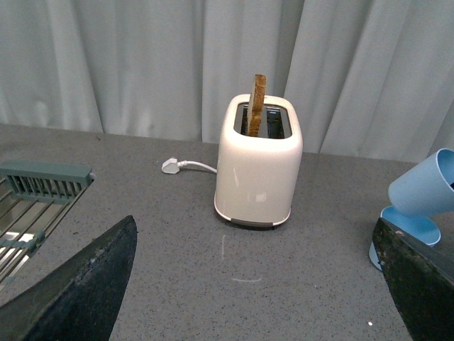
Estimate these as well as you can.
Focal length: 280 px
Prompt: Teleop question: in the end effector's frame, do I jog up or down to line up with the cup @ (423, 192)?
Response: Down.

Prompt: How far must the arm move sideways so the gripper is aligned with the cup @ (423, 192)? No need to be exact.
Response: 25 cm right.

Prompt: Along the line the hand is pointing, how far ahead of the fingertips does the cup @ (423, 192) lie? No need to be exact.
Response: 23 cm.

